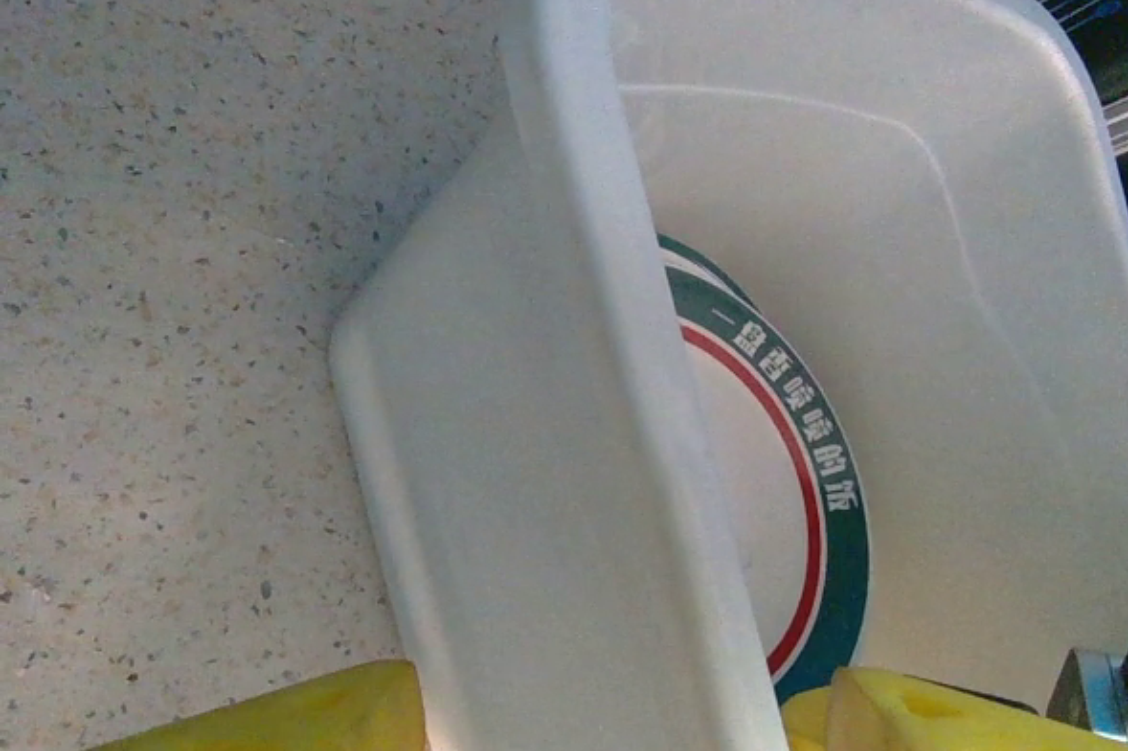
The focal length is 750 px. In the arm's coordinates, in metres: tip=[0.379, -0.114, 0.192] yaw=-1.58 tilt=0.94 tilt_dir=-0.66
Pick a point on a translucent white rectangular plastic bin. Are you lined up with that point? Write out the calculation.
Translucent white rectangular plastic bin: at (878, 144)
Going straight down, the gripper lands at: (260, 644)
Offset right in the image ≈ 0.152 m
Offset up in the image ≈ 0.169 m
Image right, in the arm's axes = (cos(yaw), sin(yaw)) = (cos(-1.58), sin(-1.58)) = (-0.009, -1.000)
Image up, in the arm's axes = (-sin(yaw), cos(yaw)) = (1.000, -0.009)
Move = offset right × image right + offset up × image up = 0.152 × (-0.009, -1.000) + 0.169 × (1.000, -0.009) = (0.168, -0.154) m
Goal = tip + move = (0.379, -0.114) + (0.168, -0.154) = (0.547, -0.268) m
Distance to move = √(0.168² + (-0.154)²) = 0.228 m
Lined up (within 0.02 m)? 0.228 ≥ 0.02, so no
